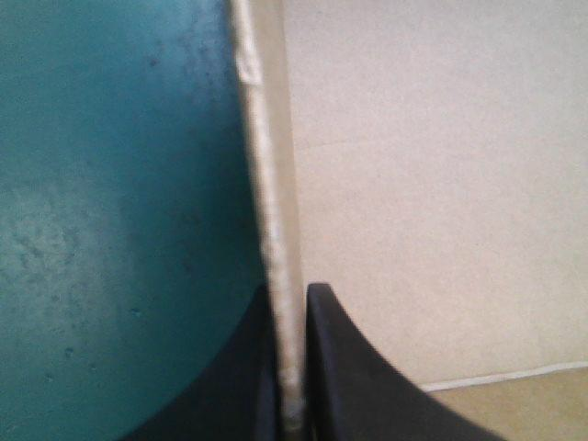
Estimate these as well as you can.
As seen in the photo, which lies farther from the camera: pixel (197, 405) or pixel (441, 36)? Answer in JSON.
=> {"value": "pixel (441, 36)"}
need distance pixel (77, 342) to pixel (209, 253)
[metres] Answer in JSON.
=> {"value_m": 0.06}
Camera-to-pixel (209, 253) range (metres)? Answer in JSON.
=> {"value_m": 0.17}
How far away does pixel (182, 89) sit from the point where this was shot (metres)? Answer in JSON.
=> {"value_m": 0.16}
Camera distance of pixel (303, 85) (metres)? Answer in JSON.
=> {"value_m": 0.16}
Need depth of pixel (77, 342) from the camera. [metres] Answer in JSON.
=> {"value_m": 0.18}
